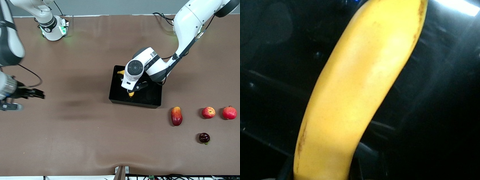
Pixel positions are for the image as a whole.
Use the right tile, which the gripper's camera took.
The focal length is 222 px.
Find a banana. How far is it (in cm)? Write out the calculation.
Position in the image: (352, 120)
Opposite edges: (315, 84), (377, 109)
Span in pixels = √((377 - 315)² + (109 - 84)²) = 67 px
Real span ≈ 3.6 cm
Depth = focal length × real span / span in pixels = 222 × 3.6 / 67 = 11.9 cm
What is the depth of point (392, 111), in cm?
19.5
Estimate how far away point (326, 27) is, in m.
0.171
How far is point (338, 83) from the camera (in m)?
0.111
